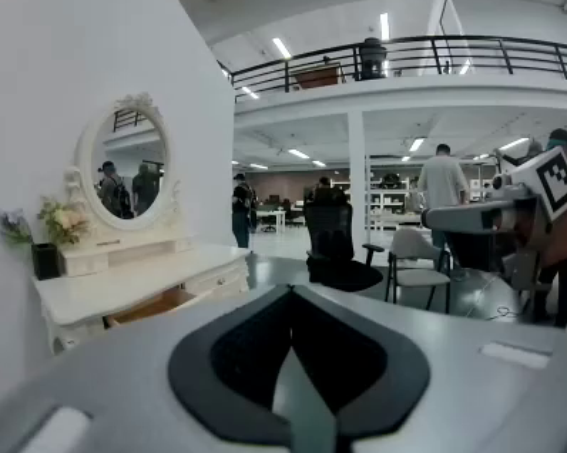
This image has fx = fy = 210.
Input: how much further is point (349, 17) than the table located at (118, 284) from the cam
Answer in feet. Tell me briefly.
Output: The depth of point (349, 17) exceeds that of the table located at (118, 284) by 8.9 ft.
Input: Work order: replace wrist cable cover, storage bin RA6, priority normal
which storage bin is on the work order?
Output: RA6
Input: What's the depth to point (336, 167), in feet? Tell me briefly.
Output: Relative to the camera, point (336, 167) sits at a depth of 18.8 ft.
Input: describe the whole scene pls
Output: It's a large white indoor space with an upper level behind a dark railing and strip lights on the ceiling. A cream vanity with an ornate oval mirror stands against the wall on the left, with chairs and people further back. The dark gripper jaws fill the bottom centre, and part of a robot with a black and white marker is at the right edge.
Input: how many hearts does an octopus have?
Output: An octopus has three hearts.
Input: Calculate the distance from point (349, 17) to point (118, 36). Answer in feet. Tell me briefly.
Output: The distance separating point (349, 17) and point (118, 36) is roughly 17.5 ft.
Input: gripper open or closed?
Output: Looks closed, tips together
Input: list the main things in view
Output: A white vanity with an oval mirror, flowers in a dark vase, a black office chair, a lighter chair, several people, a balcony with a railing, and the gripper in front.
